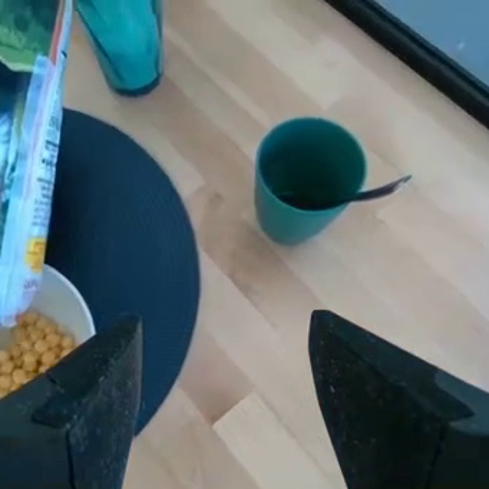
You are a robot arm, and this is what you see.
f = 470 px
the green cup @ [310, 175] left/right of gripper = Right.
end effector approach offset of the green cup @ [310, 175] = 301 millimetres.
